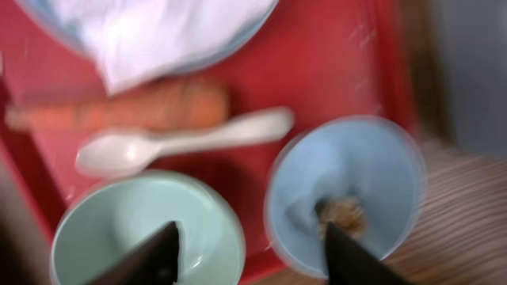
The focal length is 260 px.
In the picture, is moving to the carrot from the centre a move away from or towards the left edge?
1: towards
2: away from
1
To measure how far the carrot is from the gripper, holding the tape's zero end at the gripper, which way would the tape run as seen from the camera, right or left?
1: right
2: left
2
